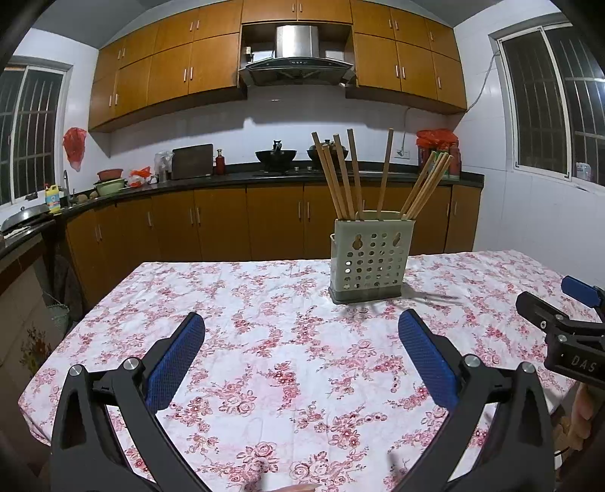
### Is the floral tablecloth at (265, 303) nearer the camera than the spot at pixel (300, 413) is?
no

### Is the spot at pixel (462, 363) nearer the camera than the beige perforated utensil holder at (369, 261) is?
yes

### Is the spot at pixel (325, 216) nearer the camera than the spot at pixel (116, 324) is?
no

### Is the spot at pixel (195, 425) nearer the camera than the spot at pixel (263, 55) is?
yes

